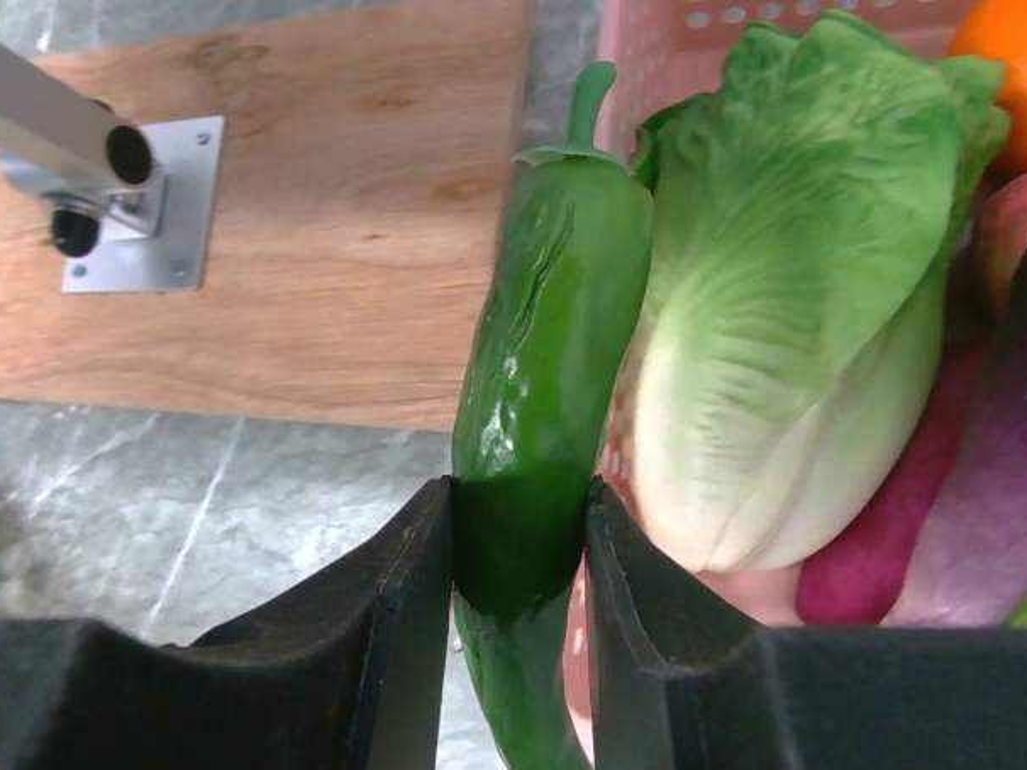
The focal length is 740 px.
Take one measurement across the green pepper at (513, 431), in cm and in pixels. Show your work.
Physical size ≈ 2.7 cm
Edges: (454, 425), (601, 440)
Size in the image = √((601 − 454)² + (440 − 425)²) = 148 px
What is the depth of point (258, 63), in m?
0.404
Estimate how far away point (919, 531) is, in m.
0.227
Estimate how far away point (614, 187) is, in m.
0.125
